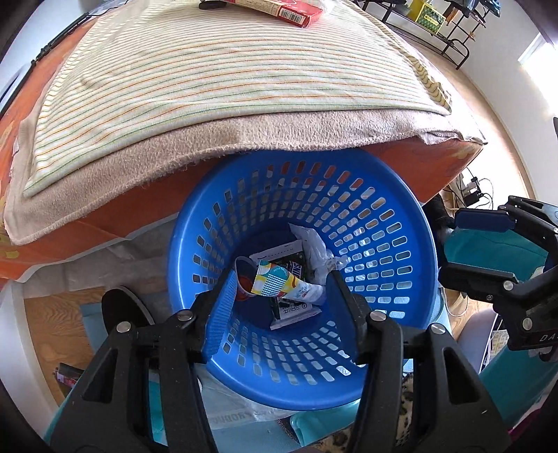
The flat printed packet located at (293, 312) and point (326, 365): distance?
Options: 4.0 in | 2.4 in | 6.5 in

6.5 in

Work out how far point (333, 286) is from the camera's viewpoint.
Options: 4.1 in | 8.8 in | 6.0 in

4.1 in

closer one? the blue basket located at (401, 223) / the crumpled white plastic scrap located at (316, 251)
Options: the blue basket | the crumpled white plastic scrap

the blue basket

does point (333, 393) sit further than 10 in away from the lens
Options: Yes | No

No

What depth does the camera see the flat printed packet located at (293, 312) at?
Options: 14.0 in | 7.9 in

14.0 in

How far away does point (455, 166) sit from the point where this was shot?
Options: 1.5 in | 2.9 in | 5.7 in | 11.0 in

11.0 in

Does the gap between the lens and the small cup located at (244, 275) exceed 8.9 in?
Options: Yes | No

Yes

